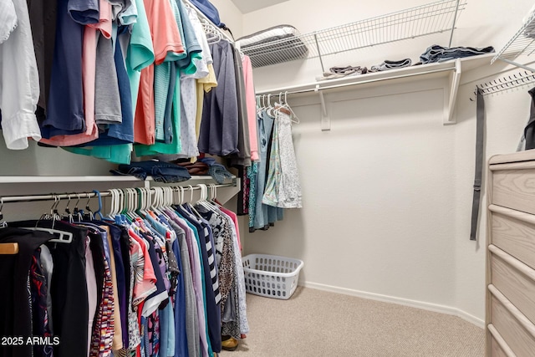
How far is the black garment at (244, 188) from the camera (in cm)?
193.8
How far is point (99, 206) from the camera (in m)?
0.932
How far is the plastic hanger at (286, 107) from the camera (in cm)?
218.4
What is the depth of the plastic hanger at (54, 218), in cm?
73.0
